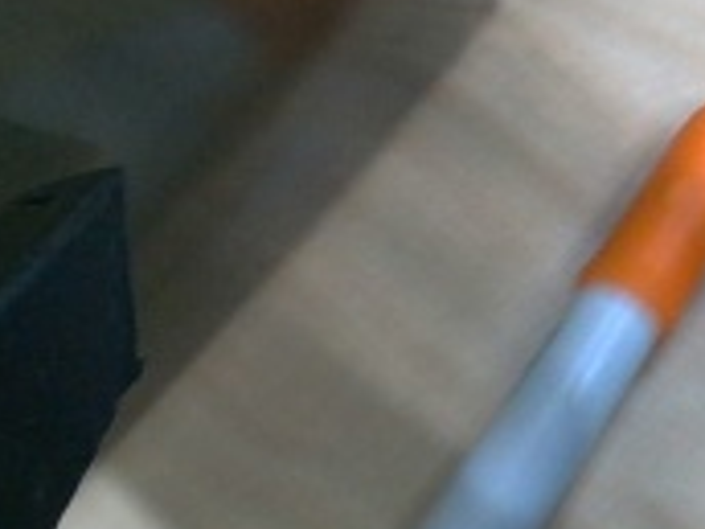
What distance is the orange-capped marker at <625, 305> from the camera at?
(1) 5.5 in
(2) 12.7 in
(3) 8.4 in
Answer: (1) 5.5 in
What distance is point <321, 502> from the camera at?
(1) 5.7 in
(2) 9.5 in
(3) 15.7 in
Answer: (1) 5.7 in
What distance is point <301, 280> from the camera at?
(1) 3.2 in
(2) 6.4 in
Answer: (2) 6.4 in
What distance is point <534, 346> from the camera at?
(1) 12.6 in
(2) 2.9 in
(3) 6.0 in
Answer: (3) 6.0 in
